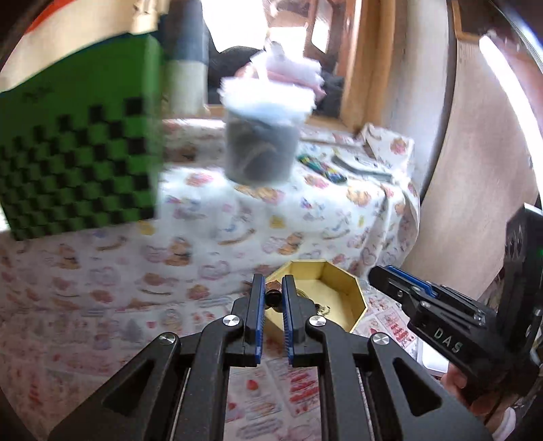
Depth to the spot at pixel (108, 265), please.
~6.5 inches.
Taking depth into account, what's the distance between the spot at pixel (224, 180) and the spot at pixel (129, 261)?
~5.0 inches.
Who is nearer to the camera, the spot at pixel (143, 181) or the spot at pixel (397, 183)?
The spot at pixel (143, 181).
